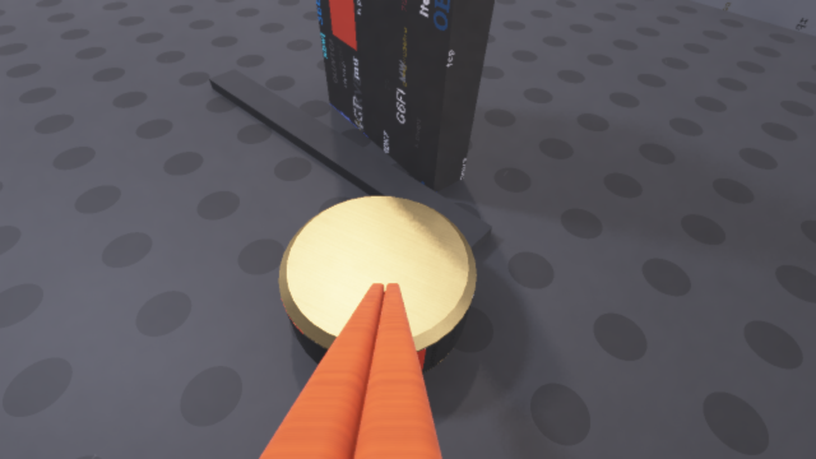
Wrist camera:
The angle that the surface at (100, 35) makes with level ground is 0 degrees.
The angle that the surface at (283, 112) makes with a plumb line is 90 degrees.
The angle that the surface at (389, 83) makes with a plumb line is 0 degrees.
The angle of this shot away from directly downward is 41 degrees.
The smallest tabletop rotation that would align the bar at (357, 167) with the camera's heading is 50 degrees.
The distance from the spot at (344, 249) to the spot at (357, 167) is 4 inches.
